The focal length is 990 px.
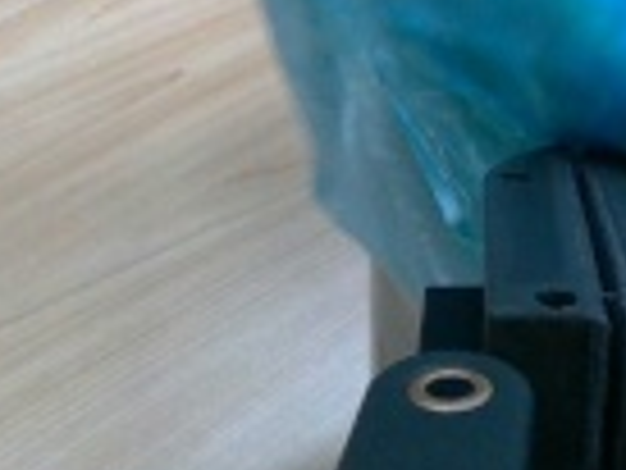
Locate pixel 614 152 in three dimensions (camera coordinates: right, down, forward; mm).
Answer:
(35, -10, 112)

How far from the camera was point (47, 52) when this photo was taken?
1.283ft

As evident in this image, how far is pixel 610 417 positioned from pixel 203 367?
227 millimetres

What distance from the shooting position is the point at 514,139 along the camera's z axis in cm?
12.3

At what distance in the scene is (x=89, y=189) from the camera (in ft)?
1.132

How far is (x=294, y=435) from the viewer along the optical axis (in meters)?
0.285

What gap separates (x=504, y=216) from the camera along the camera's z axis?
3.68 inches

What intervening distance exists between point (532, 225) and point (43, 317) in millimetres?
240

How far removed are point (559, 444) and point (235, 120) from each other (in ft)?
0.993

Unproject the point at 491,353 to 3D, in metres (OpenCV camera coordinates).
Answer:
(0.014, 0.009, 0.078)

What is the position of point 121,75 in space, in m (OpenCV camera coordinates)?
(-0.070, -0.060, 0.384)

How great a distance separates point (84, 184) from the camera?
34.6 centimetres

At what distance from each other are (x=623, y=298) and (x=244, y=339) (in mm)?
233

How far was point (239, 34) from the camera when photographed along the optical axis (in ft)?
1.334

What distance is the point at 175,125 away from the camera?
0.368 meters

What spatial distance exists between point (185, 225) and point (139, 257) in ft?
0.062

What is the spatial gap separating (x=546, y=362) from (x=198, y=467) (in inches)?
8.39

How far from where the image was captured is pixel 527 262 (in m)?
0.085
